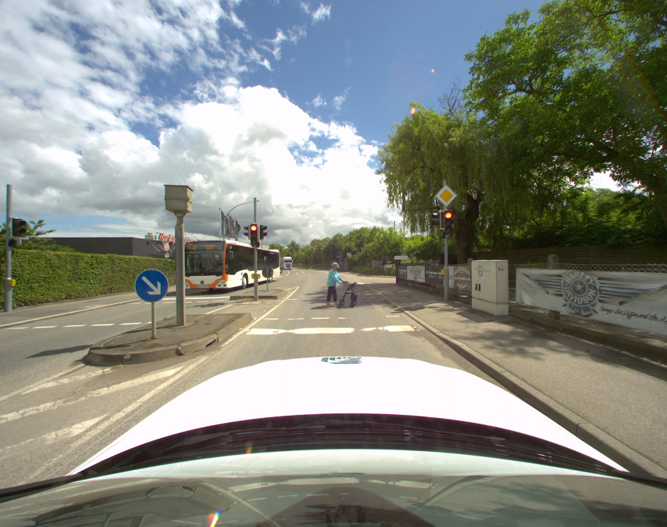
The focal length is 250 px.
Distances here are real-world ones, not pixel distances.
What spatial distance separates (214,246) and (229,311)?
6993 millimetres

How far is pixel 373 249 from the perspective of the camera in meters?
38.0

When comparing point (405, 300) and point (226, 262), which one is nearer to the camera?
point (405, 300)

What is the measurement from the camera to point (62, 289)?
1032 centimetres

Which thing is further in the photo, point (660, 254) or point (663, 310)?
point (660, 254)

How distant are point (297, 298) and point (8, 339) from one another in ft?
25.5

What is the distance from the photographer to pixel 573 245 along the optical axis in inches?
580

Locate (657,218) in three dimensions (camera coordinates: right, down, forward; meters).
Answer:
(13.46, -1.79, 10.52)

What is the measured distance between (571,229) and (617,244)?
6.28ft

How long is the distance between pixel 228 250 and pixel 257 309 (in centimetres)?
667

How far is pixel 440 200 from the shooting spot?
8898mm

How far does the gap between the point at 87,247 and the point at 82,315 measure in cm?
2351

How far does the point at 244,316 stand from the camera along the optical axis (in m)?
6.48

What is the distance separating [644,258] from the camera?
11.4 meters

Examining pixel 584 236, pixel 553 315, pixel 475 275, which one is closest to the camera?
pixel 553 315

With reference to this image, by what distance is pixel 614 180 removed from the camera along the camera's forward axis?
12655mm

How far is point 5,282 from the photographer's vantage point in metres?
8.49

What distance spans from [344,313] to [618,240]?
550 inches

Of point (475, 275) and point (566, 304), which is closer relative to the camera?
point (566, 304)

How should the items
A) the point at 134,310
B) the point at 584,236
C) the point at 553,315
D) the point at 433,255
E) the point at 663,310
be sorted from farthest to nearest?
the point at 433,255, the point at 584,236, the point at 134,310, the point at 553,315, the point at 663,310

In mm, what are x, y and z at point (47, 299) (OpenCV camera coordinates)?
(-11387, 1441, 9781)

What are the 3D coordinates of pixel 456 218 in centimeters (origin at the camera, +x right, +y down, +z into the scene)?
(844, -306, 1774)

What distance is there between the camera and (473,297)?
719 centimetres
